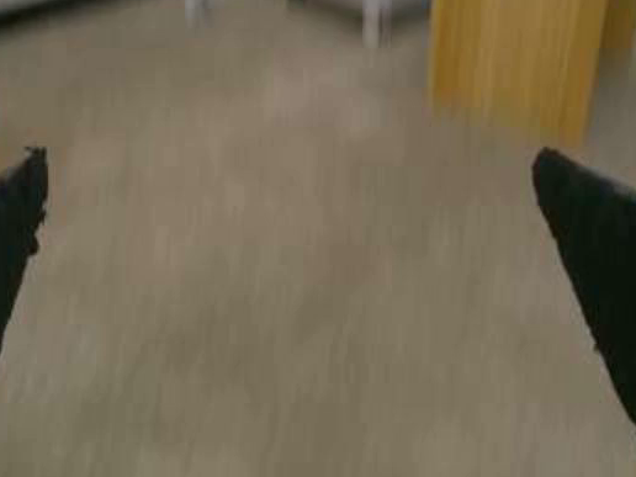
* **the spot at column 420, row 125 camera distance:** 35.6 inches.
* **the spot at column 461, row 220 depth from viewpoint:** 28.6 inches.
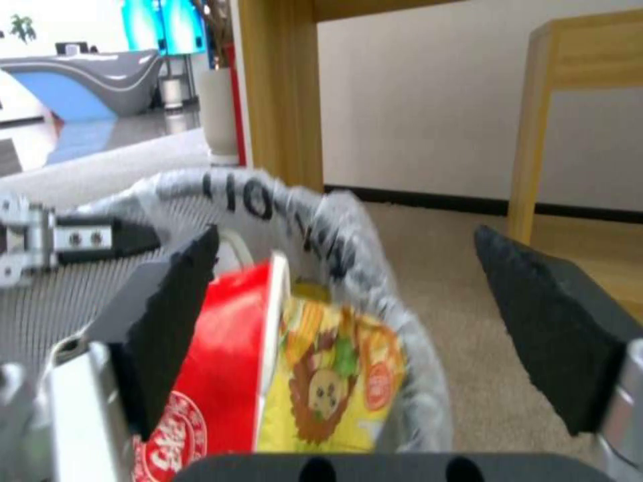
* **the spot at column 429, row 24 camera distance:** 47.7 inches.
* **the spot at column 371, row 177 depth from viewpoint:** 57.0 inches.
